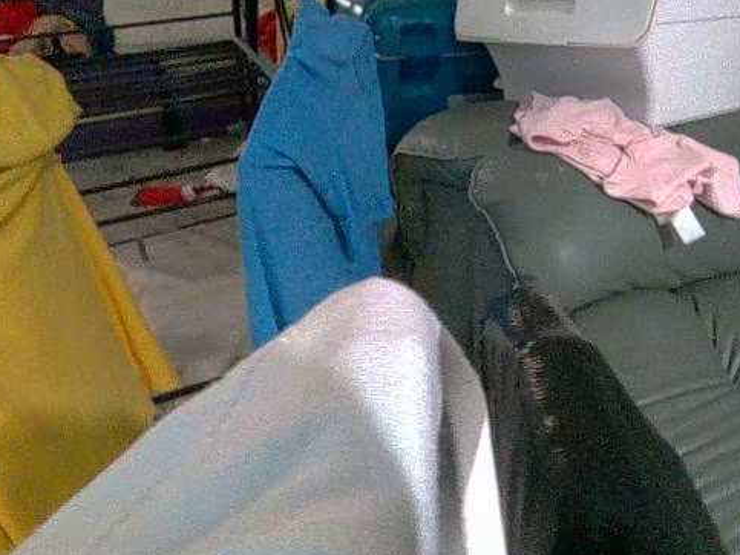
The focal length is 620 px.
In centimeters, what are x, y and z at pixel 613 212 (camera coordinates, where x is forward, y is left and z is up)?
(74.7, -29.6, 7.9)

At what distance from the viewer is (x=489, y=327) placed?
0.084m

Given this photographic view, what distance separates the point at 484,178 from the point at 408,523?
76.6 cm

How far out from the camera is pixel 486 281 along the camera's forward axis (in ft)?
2.745

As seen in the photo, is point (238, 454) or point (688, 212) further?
point (688, 212)

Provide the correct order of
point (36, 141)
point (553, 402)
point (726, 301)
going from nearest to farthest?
point (553, 402)
point (36, 141)
point (726, 301)

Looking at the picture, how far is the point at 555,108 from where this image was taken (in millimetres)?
831

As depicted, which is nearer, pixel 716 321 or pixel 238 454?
pixel 238 454

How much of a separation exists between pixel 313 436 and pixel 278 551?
0.018 meters

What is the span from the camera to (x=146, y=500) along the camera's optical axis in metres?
0.085

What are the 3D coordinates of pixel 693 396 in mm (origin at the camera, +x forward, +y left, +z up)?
(650, -346, -127)

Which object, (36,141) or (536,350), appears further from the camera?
(36,141)

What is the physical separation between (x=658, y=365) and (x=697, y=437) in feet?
0.309

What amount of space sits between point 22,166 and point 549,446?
0.675 metres

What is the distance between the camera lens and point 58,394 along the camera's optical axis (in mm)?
712

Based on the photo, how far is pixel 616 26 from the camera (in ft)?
2.575

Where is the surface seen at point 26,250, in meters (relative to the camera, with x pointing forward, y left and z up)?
(0.646, 0.344, 0.026)

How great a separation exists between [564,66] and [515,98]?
132 millimetres

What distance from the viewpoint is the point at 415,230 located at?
102.1cm

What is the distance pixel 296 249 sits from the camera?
65.9 centimetres

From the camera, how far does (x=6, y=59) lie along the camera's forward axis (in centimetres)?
61.1

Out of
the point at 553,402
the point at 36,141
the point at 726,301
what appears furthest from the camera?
the point at 726,301
